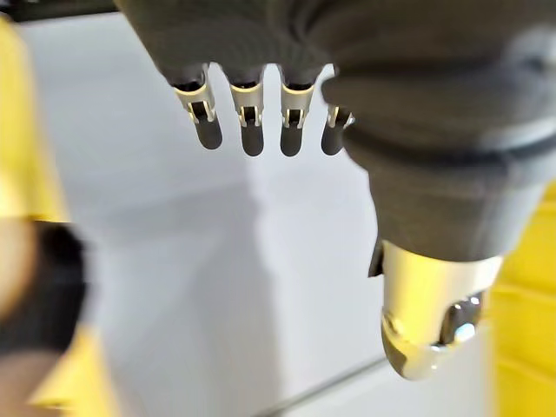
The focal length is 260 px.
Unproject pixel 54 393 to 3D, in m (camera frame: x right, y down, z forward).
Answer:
(-0.194, 0.150, 0.217)

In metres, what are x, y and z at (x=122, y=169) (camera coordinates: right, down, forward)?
(-0.353, -0.100, 0.569)

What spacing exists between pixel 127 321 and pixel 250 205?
37.3cm

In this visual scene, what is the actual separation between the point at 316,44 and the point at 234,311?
64.9 centimetres

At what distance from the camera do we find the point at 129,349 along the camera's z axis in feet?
1.85

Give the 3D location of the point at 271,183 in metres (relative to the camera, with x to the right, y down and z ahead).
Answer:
(-0.037, -0.087, 0.698)

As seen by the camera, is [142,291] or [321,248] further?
[321,248]

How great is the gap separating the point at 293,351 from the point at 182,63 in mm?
740

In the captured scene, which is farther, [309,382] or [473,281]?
[309,382]

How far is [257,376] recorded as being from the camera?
2.220 ft

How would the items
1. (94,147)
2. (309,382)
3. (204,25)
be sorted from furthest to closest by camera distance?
(309,382) → (94,147) → (204,25)

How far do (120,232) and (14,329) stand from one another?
0.41 metres

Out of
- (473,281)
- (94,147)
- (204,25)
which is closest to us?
(204,25)

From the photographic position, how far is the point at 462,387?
100.4 cm

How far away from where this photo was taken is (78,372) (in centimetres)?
26.1

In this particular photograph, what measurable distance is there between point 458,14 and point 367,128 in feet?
0.17

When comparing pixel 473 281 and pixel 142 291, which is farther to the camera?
pixel 142 291

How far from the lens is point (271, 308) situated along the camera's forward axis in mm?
693

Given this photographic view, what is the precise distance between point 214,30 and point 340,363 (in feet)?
2.82

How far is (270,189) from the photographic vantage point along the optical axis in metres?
0.70

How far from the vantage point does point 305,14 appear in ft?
0.29

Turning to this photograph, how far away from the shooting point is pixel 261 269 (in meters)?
0.69

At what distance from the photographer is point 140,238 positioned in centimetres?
57.8
